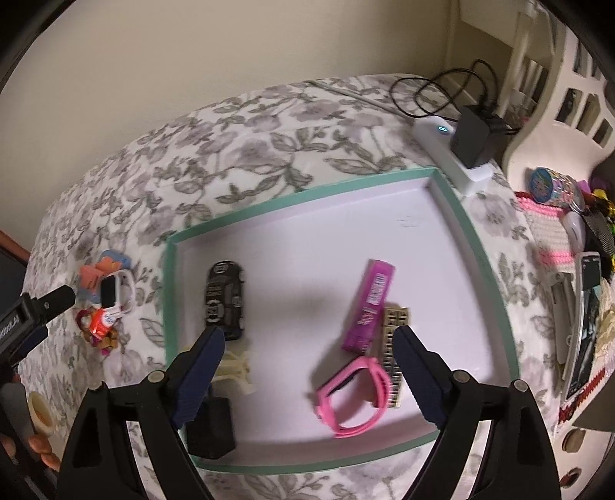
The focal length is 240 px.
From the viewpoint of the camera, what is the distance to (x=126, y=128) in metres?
0.367

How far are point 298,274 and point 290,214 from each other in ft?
0.206

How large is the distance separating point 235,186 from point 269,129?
11.1 centimetres

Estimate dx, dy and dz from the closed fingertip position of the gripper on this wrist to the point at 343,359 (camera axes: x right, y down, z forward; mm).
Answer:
(29, 40, 51)

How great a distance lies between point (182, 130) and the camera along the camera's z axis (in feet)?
1.152

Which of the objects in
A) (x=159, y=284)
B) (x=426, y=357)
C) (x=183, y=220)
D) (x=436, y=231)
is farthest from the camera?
(x=183, y=220)

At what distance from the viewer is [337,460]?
0.136 metres

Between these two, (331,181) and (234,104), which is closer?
(331,181)

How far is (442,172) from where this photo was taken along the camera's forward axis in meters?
0.235

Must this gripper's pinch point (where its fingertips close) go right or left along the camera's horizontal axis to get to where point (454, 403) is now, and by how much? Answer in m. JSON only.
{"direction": "right", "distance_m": 0.047}

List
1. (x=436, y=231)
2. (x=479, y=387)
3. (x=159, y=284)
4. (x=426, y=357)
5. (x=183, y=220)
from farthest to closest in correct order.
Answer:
(x=183, y=220), (x=159, y=284), (x=436, y=231), (x=426, y=357), (x=479, y=387)

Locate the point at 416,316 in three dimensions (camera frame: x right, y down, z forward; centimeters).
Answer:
(9.4, 4.4, 18.3)

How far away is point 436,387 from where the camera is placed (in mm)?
64

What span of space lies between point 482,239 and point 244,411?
0.945 feet

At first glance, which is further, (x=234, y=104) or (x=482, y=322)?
(x=234, y=104)

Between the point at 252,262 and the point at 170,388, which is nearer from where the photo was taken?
the point at 170,388

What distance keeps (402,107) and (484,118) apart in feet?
0.596

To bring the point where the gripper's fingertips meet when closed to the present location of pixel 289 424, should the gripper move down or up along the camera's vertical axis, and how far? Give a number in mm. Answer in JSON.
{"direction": "down", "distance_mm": 98}

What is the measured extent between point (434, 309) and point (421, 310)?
0.014 meters

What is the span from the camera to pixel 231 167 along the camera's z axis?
0.915 ft

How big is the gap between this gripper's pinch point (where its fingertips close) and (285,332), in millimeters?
72

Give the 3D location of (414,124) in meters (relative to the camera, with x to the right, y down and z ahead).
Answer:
(0.154, -0.201, 0.269)

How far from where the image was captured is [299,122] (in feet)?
0.970

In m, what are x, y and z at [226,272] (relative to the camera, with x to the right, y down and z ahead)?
(-0.071, 0.007, 0.203)

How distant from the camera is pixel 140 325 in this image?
8.68 inches

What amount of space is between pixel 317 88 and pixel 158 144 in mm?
321

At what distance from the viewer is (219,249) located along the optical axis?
0.234 metres
